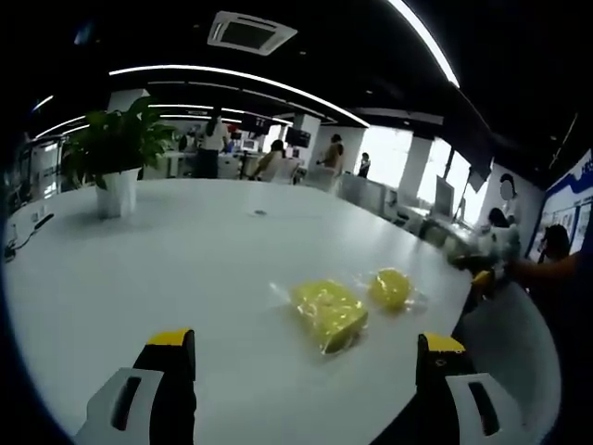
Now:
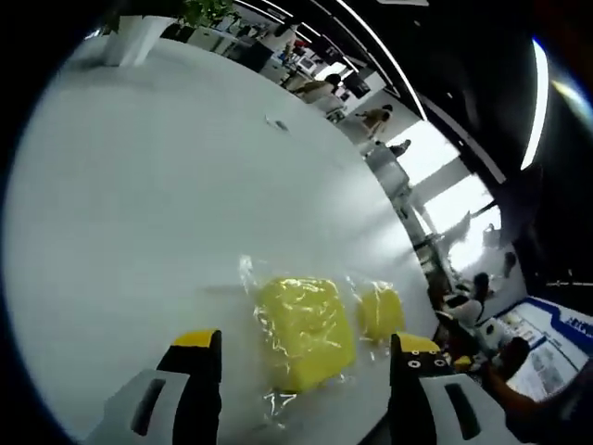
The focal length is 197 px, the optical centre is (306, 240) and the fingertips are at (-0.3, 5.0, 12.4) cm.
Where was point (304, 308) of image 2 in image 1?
[318, 295]
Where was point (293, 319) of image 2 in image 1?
[314, 301]
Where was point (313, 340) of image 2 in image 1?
[331, 308]
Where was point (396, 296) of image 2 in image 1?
[399, 273]
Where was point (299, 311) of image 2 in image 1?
[317, 297]
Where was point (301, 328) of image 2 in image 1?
[321, 305]
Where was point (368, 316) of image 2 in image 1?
[378, 294]
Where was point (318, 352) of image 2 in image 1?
[337, 313]
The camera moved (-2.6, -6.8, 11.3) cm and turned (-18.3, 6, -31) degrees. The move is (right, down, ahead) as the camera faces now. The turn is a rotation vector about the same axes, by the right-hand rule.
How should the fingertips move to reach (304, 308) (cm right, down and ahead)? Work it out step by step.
Same point in image 1: (318, 295)
Lens distortion: small
Corrected for the turn = (318, 295) rotated by (18.3, -6, 31) degrees = (285, 227)
Parallax in y = 227 - 308 = -81 px
Pixels from centre = 227 - 240 = -13 px
Depth = (focal length * move down - pixels from centre * move ahead) / parallax = (197 * (-6.8) - (-13) * 11.3) / (-81) = (-1339.6 - (-146.9)) / (-81) = -1192.7 / (-81) = 14.7 cm
Right of the camera ~ -0.2 cm
Down from the camera ~ 5.3 cm
From the fingertips = (right, down, depth) - fingertips = (-0.2, 5.3, 14.7) - (-0.3, 5.0, 12.4) = (0.1, 0.3, 2.3) cm
Would closing now pinch that exact spot? no
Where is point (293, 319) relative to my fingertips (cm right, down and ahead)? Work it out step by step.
Same point in image 1: (314, 301)
Lens distortion: small
Corrected for the turn = (314, 301) rotated by (18.3, -6, 31) degrees = (279, 230)
Parallax in y = 230 - 319 = -89 px
Pixels from centre = 230 - 240 = -10 px
Depth = (focal length * move down - pixels from centre * move ahead) / parallax = (197 * (-6.8) - (-10) * 11.3) / (-89) = (-1339.6 - (-113)) / (-89) = -1226.6 / (-89) = 13.8 cm
Right of the camera ~ -0.9 cm
Down from the camera ~ 5.9 cm
From the fingertips = (right, down, depth) - fingertips = (-0.9, 5.9, 13.8) - (-0.3, 5.0, 12.4) = (-0.6, 0.9, 1.4) cm
Would closing now pinch that exact spot? maybe
